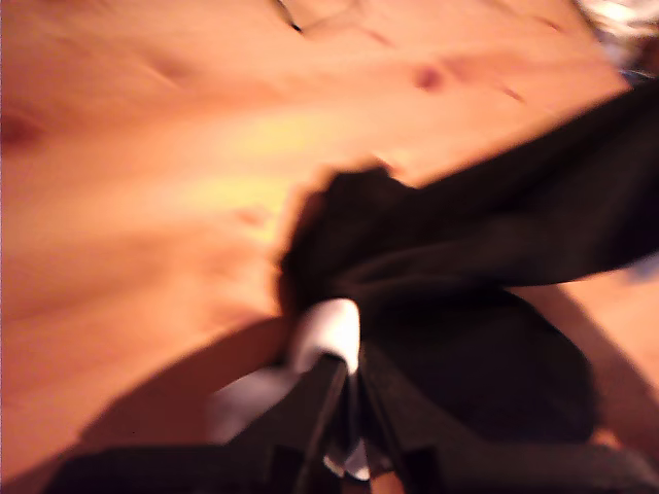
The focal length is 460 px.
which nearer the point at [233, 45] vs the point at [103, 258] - the point at [103, 258]
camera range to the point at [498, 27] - 61.5 centimeters
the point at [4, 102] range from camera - 38.3 centimeters
